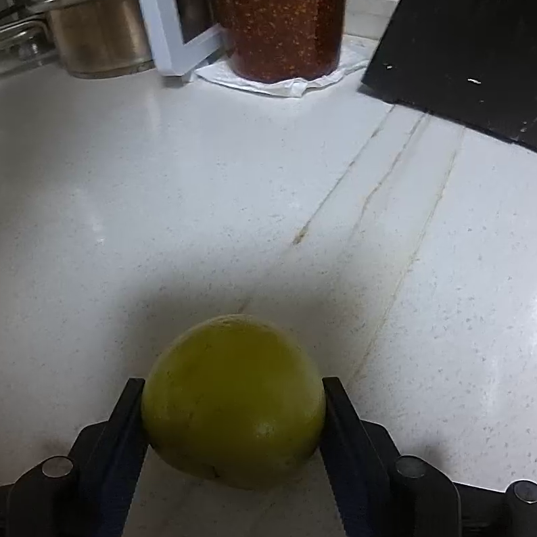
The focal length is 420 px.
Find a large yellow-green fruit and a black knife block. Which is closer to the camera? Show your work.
Large yellow-green fruit: at (232, 406), depth ≈ 8.7 cm
Black knife block: at (506, 34), depth ≈ 16.1 cm
Depths: 8.7 < 16.1
Answer: large yellow-green fruit
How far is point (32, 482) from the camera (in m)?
0.067
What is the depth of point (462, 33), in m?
0.177
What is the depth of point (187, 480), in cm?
11.8
